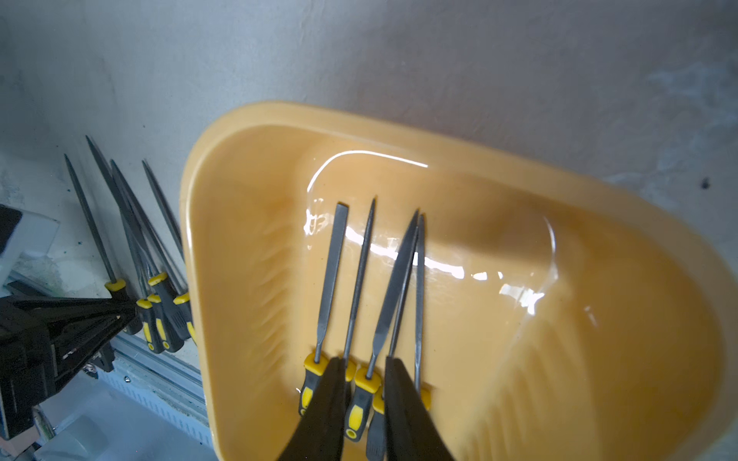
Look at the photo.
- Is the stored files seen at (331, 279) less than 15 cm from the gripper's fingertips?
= Yes
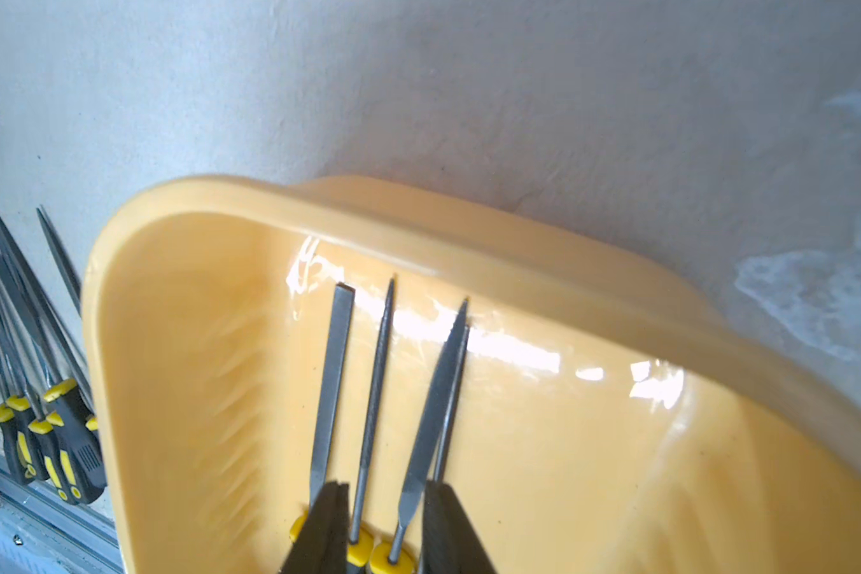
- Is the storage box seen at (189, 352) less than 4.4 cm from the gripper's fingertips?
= No
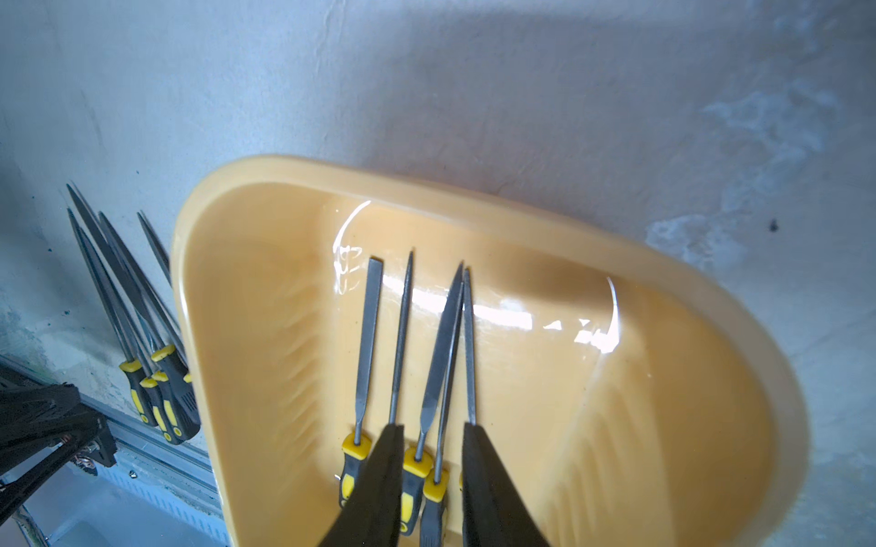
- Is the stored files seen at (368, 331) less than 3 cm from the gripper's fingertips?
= No
